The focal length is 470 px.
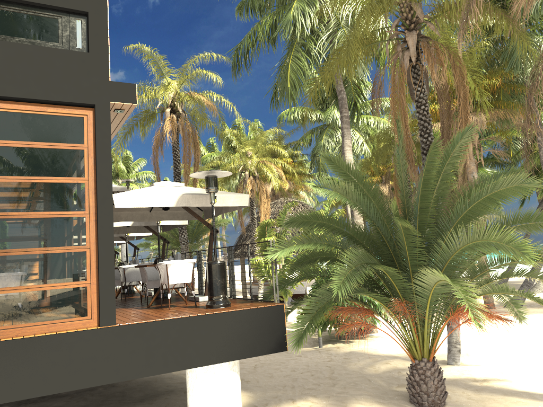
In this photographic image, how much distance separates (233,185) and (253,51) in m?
24.9

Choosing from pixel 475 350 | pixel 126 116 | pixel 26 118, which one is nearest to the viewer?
pixel 26 118

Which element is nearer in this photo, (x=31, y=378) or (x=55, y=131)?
(x=31, y=378)

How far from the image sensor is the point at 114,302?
239 inches

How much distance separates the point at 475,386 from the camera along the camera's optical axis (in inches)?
329

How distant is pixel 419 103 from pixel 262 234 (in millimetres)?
8466

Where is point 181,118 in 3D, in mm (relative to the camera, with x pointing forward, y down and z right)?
(22951, -3690, -4387)

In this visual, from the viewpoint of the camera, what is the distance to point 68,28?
641cm

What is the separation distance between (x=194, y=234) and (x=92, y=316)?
18045mm

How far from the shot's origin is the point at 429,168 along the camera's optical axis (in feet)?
23.3

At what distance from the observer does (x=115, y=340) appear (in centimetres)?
603

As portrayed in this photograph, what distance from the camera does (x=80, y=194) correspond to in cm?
618

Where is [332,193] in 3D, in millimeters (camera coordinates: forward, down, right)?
(7376, -21, 961)

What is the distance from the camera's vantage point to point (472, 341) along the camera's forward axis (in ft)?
43.2

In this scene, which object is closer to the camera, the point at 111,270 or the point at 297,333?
the point at 111,270

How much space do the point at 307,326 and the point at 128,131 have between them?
64.7ft

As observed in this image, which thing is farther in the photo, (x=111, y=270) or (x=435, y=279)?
(x=435, y=279)

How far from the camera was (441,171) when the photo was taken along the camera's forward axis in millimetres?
8004

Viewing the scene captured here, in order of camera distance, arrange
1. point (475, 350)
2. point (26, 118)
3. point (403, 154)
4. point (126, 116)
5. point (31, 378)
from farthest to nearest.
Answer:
point (475, 350) > point (403, 154) > point (126, 116) > point (26, 118) > point (31, 378)

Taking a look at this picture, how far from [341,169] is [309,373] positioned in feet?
14.6

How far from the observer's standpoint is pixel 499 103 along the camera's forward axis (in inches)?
770

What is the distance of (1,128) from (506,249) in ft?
21.5

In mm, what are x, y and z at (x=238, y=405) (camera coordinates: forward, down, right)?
(6919, 3102, -480)
